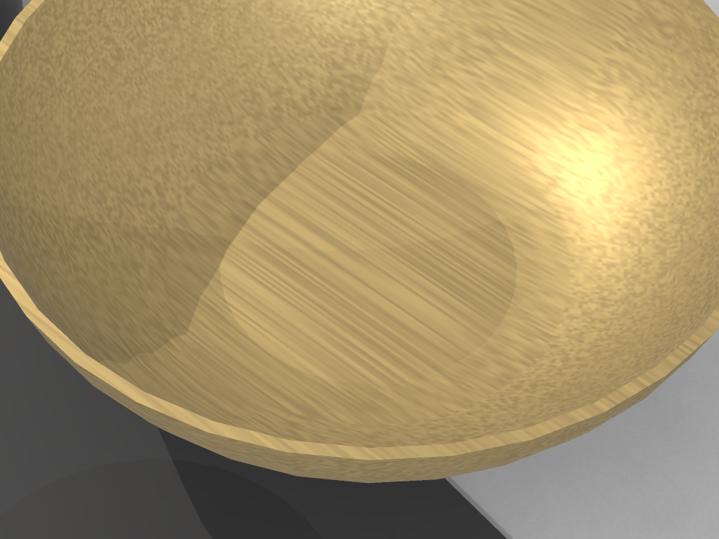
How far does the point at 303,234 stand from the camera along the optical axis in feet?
1.441

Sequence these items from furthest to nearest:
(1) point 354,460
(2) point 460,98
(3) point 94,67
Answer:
1. (2) point 460,98
2. (3) point 94,67
3. (1) point 354,460

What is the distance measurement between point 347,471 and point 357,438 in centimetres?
5.2

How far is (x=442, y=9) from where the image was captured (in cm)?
46.5

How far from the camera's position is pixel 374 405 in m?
0.402

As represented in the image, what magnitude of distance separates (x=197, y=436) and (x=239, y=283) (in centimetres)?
9.5

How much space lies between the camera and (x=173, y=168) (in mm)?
445

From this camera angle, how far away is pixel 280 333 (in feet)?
1.370

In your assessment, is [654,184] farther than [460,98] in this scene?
No

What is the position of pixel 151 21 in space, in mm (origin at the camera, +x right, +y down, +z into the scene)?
(-58, -69, 447)

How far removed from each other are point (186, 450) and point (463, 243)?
0.097 meters

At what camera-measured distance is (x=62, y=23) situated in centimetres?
42.4

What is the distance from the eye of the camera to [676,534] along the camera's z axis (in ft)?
1.276

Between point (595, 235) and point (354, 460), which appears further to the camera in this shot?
point (595, 235)

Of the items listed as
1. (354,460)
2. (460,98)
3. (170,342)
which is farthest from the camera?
(460,98)

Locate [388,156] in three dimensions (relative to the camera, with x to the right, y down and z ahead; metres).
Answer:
(0.008, -0.032, 0.459)

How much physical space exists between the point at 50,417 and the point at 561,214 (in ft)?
0.488

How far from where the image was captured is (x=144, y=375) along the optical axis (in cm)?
38.6

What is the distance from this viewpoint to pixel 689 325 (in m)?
0.375

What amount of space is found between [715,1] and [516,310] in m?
0.152

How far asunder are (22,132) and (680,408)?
0.183m

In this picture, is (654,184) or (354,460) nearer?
(354,460)

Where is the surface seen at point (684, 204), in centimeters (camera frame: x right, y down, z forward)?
(8.4, -1.7, 41.5)
